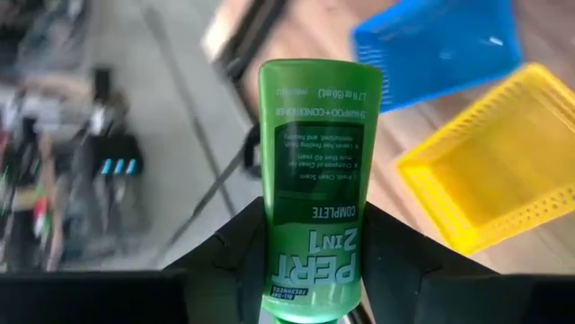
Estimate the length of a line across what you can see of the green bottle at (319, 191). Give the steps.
Actual span ≈ 2.8 cm
Opposite edges: (263, 191), (366, 191)
Span in the image = 366 - 263 = 103 px
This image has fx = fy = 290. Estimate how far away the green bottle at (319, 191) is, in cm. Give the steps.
Distance from the camera = focal length × actual span / span in the image = 290 × 2.8 / 103 = 7.9 cm
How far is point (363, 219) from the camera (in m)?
0.09
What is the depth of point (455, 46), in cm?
31.2
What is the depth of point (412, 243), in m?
0.07
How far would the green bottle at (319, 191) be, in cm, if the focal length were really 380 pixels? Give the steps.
Distance from the camera = focal length × actual span / span in the image = 380 × 2.8 / 103 = 10.3 cm
